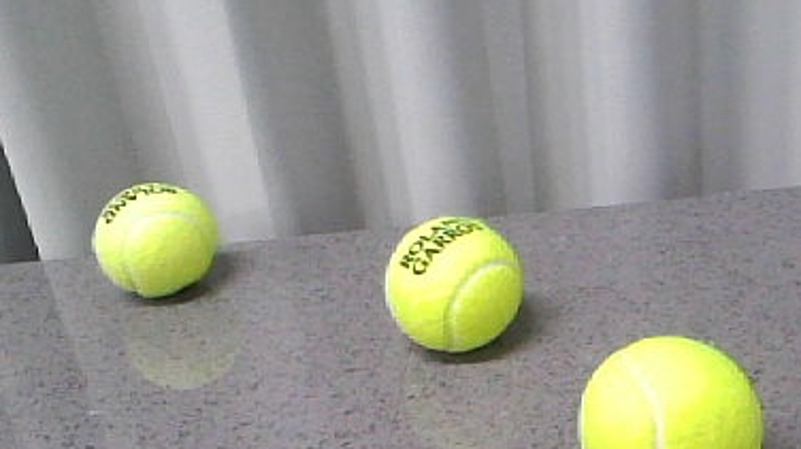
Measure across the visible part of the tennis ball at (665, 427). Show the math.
True span ≈ 6.5 cm
Edge pixels: (580, 427), (761, 427)
Apparent span = 761 - 580 = 181 px
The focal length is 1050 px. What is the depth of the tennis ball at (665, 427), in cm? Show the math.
Distance from the camera = focal length × true span / apparent span = 1050 × 6.5 / 181 = 37.7 cm
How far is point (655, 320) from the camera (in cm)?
53.2
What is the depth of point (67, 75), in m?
0.678
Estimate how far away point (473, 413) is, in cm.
47.3
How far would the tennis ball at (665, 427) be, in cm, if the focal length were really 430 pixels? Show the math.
Distance from the camera = focal length × true span / apparent span = 430 × 6.5 / 181 = 15.4 cm
